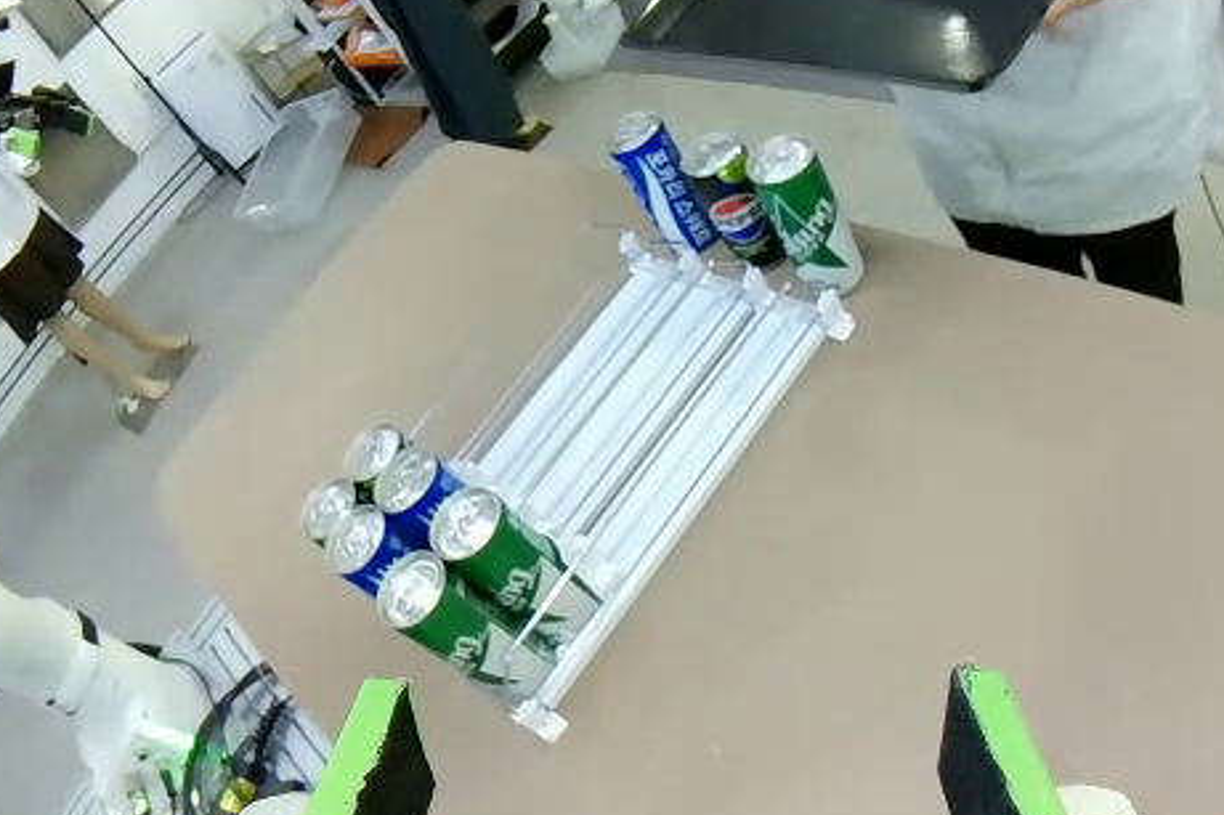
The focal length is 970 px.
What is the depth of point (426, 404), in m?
0.89
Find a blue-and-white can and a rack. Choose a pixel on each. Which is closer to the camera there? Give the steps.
Blue-and-white can: pixel (418, 484), depth ≈ 61.6 cm
Rack: pixel (612, 439), depth ≈ 75.7 cm
Comparison: 61.6 < 75.7
Closer: blue-and-white can
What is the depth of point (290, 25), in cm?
371.6
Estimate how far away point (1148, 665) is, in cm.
49.4
